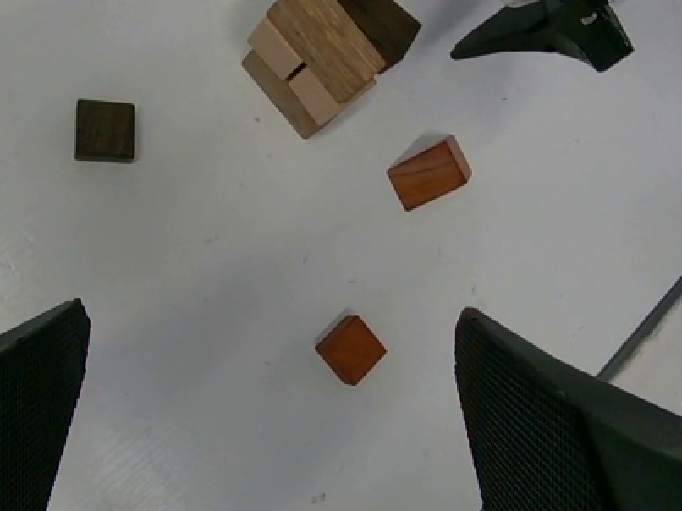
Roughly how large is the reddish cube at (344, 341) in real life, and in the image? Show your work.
Physical size ≈ 3.4 cm
Endpoints: (330, 326), (370, 371)
Size in pixels = √((370 - 330)² + (371 - 326)²) = 60 px
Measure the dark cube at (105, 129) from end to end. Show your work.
Physical size ≈ 3.2 cm
Endpoints: (103, 162), (107, 101)
Size in pixels = √((107 - 103)² + (162 - 101)²) = 61 px
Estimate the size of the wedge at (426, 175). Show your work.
Physical size ≈ 4.6 cm
Endpoints: (397, 190), (463, 157)
Size in pixels = √((463 - 397)² + (190 - 157)²) = 74 px
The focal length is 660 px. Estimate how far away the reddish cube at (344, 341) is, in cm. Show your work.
Depth = focal length · physical size / size in pixels = 660 · 3.4 / 60 = 37.4 cm
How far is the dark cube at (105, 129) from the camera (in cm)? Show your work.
Depth = focal length · physical size / size in pixels = 660 · 3.2 / 61 = 34.6 cm
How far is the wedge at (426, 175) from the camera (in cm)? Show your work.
Depth = focal length · physical size / size in pixels = 660 · 4.6 / 74 = 41.0 cm
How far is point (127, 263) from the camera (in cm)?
35.8
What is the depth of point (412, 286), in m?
0.42
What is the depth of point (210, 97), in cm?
38.6
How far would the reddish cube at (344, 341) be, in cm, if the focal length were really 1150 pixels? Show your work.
Depth = focal length · physical size / size in pixels = 1150 · 3.4 / 60 = 65.2 cm
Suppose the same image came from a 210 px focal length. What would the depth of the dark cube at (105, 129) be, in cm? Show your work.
Depth = focal length · physical size / size in pixels = 210 · 3.2 / 61 = 11.0 cm
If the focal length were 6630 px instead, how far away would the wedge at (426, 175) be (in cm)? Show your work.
Depth = focal length · physical size / size in pixels = 6630 · 4.6 / 74 = 412.1 cm
